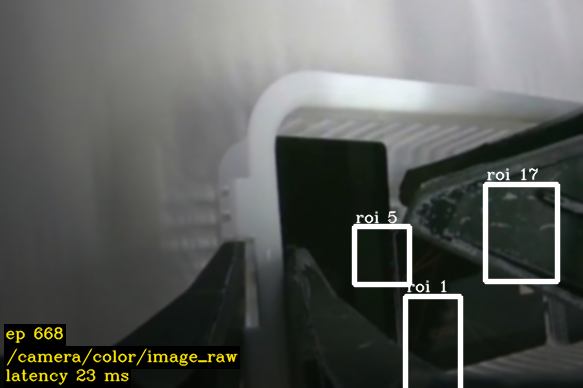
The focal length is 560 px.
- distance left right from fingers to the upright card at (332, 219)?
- Right by 2.3 centimetres.
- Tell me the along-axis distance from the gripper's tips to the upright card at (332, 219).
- About 3.1 centimetres.
